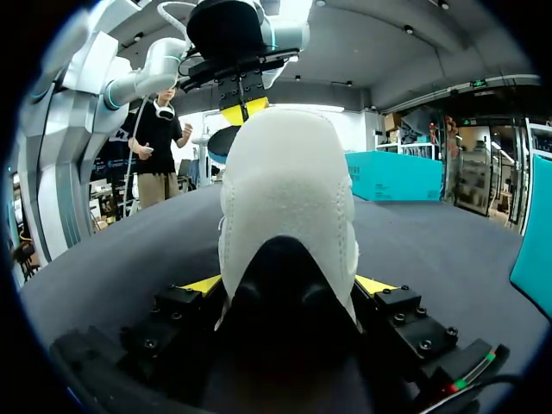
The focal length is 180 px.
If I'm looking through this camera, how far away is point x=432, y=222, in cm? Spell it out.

Twenty-seven centimetres

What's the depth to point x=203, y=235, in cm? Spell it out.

Twenty-four centimetres

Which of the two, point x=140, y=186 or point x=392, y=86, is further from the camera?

Point x=392, y=86

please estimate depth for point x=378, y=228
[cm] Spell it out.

Twenty-six centimetres

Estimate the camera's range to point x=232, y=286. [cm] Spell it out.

Eight centimetres

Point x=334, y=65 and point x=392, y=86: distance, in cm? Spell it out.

One hundred fifty-three centimetres

